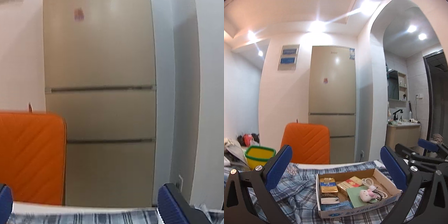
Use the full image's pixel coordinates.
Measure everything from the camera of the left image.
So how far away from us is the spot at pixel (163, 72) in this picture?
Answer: In camera coordinates, the spot at pixel (163, 72) has a depth of 157.7 centimetres.
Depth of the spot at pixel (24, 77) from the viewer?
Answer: Looking through the camera, the spot at pixel (24, 77) is about 155.1 centimetres away.
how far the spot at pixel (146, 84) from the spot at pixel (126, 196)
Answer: The straight-line distance between the spot at pixel (146, 84) and the spot at pixel (126, 196) is 56.8 centimetres.
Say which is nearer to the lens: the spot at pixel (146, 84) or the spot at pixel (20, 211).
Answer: Depth-wise, of the spot at pixel (146, 84) and the spot at pixel (20, 211), the nearer is the spot at pixel (20, 211).
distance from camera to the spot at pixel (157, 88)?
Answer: The camera sees the spot at pixel (157, 88) at a depth of 158.9 centimetres.
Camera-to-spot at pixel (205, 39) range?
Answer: Along the camera's viewing axis, the spot at pixel (205, 39) is 111.0 centimetres out.
